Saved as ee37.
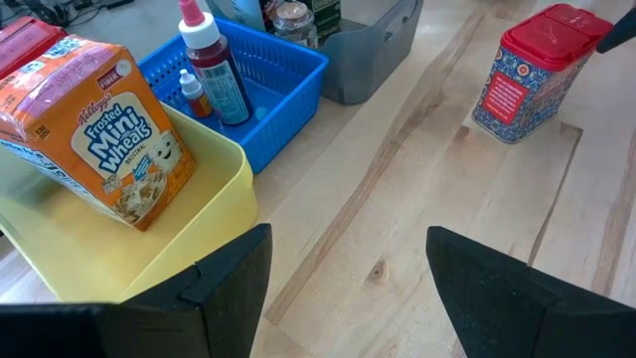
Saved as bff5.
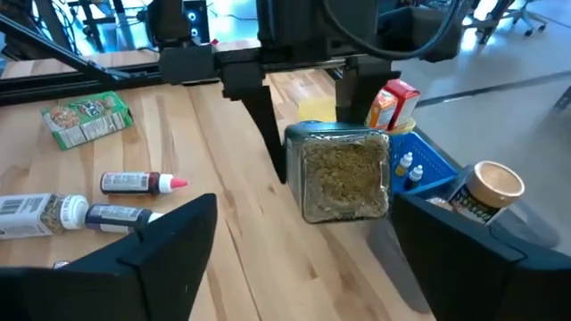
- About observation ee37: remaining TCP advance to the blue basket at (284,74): 22 cm
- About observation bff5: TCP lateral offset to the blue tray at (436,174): Right 24 cm
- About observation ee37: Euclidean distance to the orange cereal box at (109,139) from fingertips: 17 cm
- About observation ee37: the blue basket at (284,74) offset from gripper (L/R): Left 5 cm
